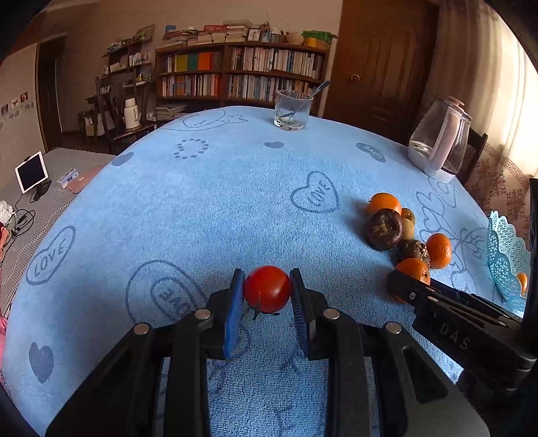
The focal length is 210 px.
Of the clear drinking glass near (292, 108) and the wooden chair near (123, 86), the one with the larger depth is the wooden chair.
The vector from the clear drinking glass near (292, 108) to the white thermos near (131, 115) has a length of 152.2 centimeters.
